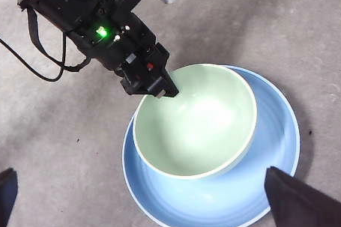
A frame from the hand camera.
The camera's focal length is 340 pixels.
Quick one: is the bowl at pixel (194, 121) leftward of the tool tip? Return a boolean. False
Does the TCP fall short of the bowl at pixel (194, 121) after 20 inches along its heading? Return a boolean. False
